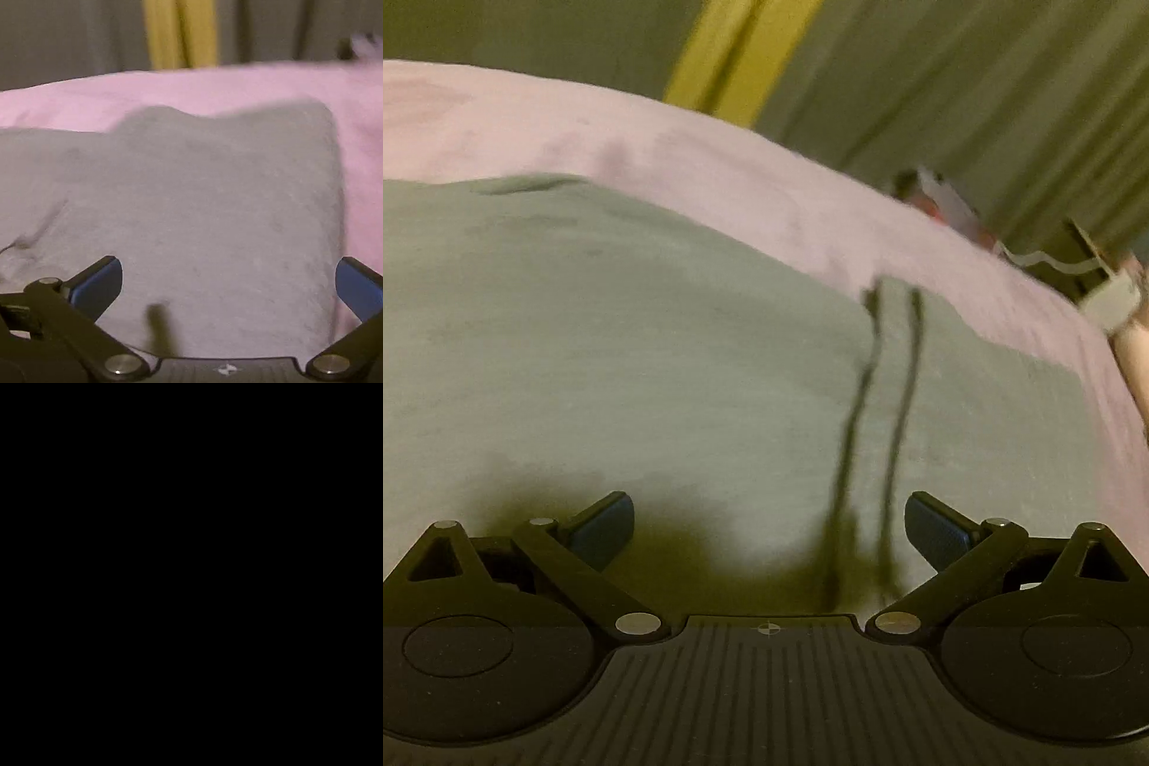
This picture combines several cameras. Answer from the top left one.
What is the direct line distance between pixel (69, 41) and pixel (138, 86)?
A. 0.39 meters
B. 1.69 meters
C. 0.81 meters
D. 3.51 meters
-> C
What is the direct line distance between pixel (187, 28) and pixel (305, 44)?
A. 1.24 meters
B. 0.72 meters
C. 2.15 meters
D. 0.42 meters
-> D
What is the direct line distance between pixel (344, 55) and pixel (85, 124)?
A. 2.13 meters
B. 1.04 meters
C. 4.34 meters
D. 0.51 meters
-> B
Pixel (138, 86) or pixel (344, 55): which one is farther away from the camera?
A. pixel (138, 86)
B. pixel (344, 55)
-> B
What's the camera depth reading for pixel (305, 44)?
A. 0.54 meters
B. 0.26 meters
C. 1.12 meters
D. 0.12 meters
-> C
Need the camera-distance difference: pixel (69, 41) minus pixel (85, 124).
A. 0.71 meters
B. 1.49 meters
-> A
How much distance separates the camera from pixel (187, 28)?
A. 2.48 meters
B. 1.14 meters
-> B
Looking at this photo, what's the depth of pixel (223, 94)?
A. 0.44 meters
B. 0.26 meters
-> A
